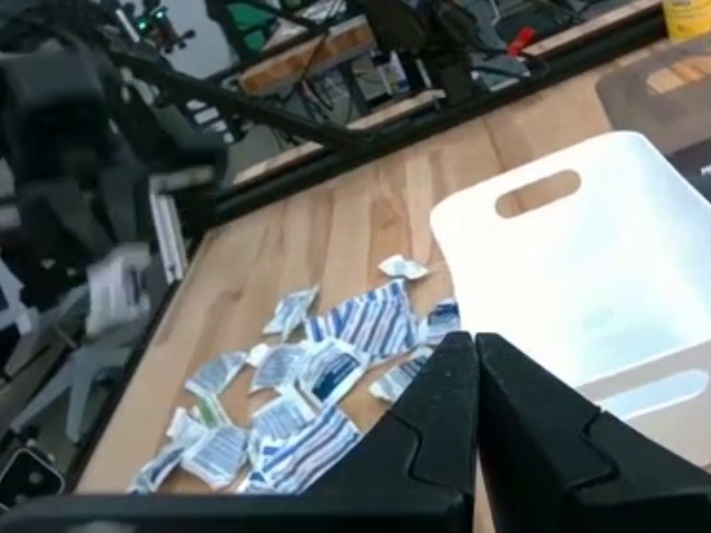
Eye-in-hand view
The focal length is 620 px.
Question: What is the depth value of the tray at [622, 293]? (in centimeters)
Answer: Looks like 36.6 centimeters.

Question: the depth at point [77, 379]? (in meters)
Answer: It's about 2.601 meters away.

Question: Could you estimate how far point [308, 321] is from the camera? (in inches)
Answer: 19.9 inches.

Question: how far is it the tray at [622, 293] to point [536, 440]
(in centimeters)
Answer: It's about 33.1 centimeters.

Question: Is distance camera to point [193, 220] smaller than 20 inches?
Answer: No.

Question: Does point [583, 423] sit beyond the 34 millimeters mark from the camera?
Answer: Yes.

